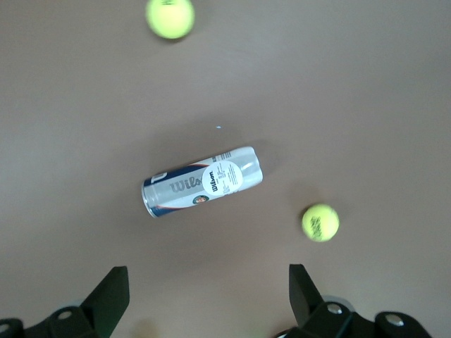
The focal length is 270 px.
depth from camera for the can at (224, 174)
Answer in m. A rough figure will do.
roughly 0.47 m
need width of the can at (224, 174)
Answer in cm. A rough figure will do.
roughly 7 cm
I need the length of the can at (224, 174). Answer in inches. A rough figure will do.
roughly 8 in
